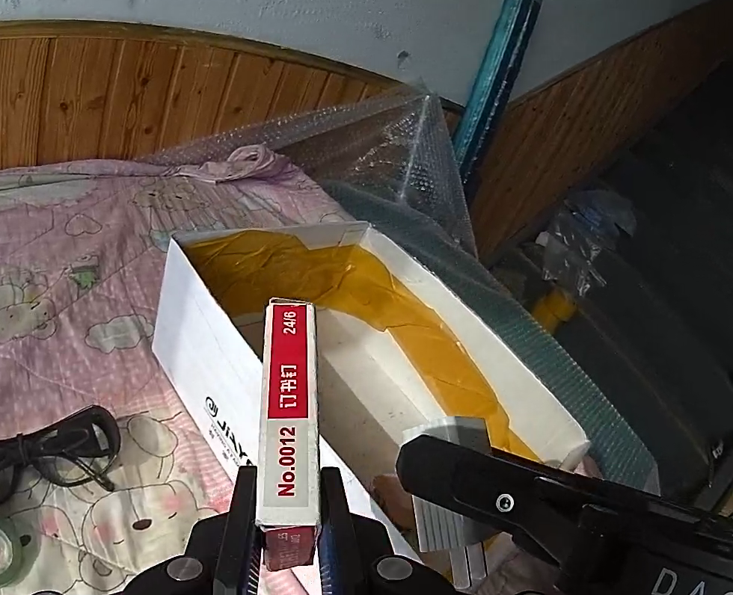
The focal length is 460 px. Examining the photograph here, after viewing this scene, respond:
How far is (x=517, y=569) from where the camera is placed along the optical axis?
34.7 cm

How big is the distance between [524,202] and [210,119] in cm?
117.8

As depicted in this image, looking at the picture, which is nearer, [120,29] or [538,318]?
[120,29]

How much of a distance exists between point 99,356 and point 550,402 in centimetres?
38.7

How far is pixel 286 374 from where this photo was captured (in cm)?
11.8

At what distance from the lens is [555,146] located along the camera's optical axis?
1.400m

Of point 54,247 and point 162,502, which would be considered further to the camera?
point 54,247

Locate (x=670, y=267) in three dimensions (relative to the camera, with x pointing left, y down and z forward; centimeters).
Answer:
(-119.7, -16.0, 152.0)

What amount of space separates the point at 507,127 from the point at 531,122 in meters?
0.120

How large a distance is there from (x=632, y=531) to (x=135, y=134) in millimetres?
700

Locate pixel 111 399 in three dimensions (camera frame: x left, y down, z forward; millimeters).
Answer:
(199, 77, 316)

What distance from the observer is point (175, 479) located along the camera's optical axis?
11.34 inches

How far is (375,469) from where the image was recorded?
14.89 inches

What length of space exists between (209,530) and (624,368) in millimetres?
1606

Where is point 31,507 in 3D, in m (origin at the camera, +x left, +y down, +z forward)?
(0.218, 0.134, 0.220)

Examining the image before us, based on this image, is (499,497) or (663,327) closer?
(499,497)

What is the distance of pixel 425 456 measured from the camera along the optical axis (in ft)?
0.432

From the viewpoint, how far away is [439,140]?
90.7cm

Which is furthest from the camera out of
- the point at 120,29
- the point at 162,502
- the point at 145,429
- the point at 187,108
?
the point at 187,108

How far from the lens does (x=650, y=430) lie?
1.331 meters

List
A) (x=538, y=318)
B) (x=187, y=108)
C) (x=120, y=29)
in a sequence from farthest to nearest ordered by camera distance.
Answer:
(x=538, y=318), (x=187, y=108), (x=120, y=29)

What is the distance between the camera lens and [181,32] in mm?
525

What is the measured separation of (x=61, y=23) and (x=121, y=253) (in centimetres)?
32.1
